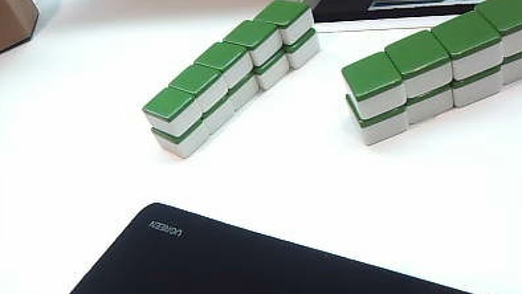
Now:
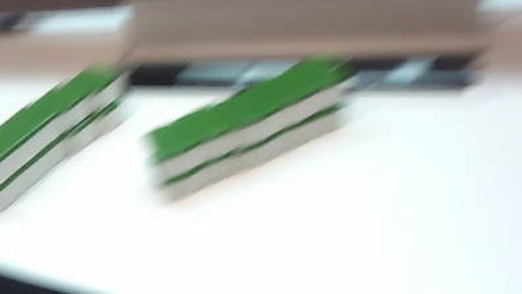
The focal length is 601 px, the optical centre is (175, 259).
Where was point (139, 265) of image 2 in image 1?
[336, 211]
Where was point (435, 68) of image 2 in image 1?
out of view
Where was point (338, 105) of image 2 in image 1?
out of view
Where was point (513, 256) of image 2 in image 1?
out of view
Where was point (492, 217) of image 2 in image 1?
out of view
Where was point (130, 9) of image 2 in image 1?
out of view
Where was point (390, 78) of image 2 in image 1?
out of view
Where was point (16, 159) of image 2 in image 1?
[206, 100]
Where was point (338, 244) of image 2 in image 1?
out of view
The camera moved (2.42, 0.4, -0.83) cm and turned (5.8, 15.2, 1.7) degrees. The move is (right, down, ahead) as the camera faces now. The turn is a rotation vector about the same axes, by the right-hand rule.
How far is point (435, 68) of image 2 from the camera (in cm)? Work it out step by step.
Match in image 1: out of view, so can't triangulate
Estimated depth ≈ 53.1 cm
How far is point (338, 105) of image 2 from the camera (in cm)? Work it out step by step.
Match in image 1: out of view, so can't triangulate
Estimated depth ≈ 49.4 cm
